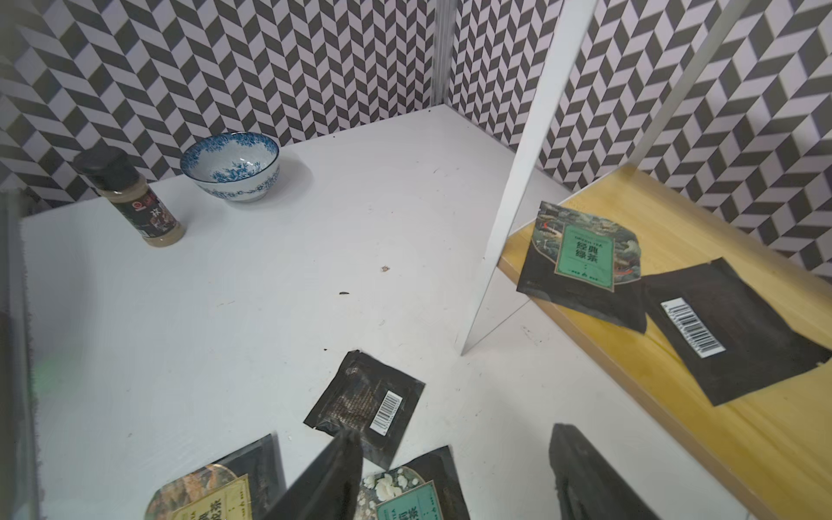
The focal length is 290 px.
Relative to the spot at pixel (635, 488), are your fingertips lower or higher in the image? Higher.
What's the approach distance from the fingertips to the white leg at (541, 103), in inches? 3.0 inches.
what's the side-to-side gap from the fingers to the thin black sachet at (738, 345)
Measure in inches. 6.9 inches to the right.
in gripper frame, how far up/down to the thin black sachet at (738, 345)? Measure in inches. 0.9 inches down.
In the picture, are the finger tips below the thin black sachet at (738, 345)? Yes.
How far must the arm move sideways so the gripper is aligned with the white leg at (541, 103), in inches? 1.7 inches to the right.
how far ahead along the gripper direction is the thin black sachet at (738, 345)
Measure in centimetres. 7.3 centimetres.
